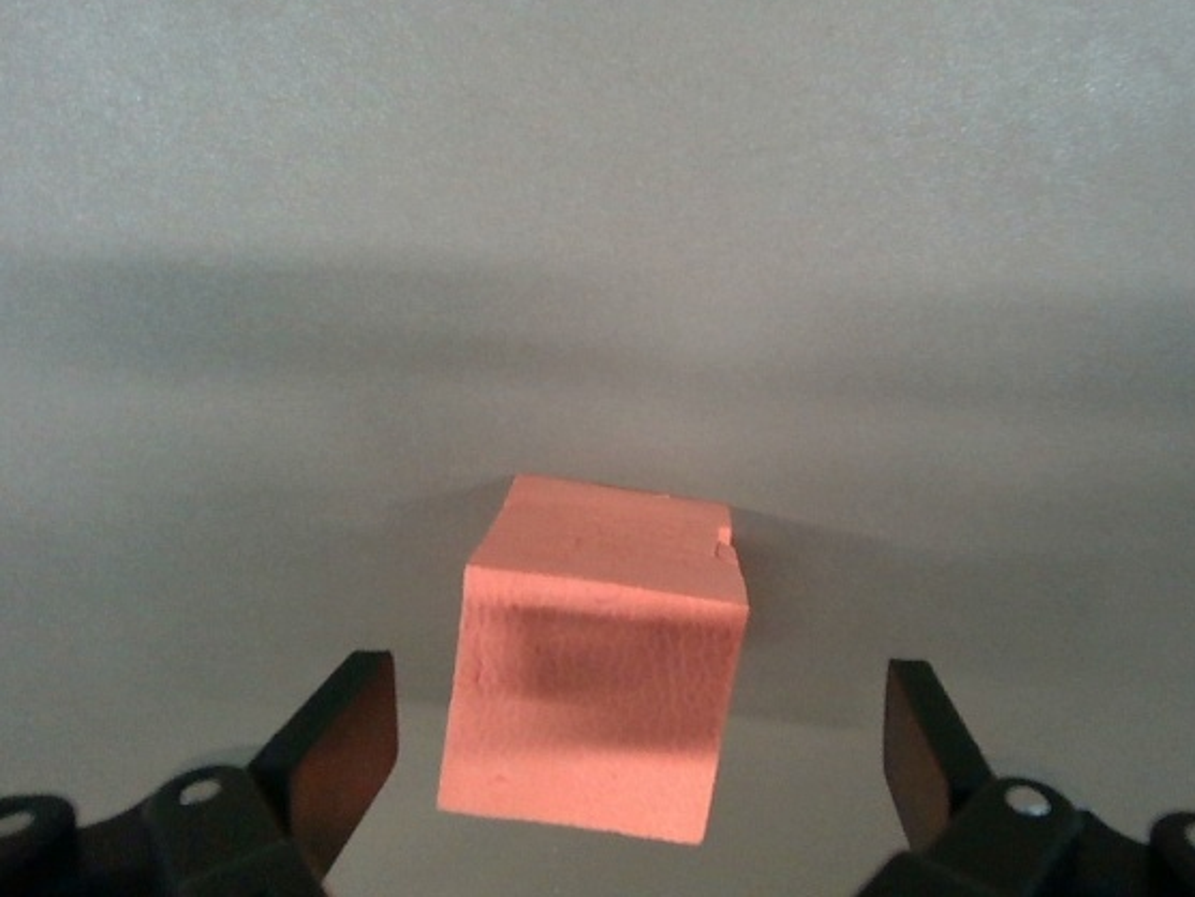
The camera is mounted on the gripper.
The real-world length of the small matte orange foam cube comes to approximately 8.0 cm.
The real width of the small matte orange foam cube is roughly 5.5 cm.
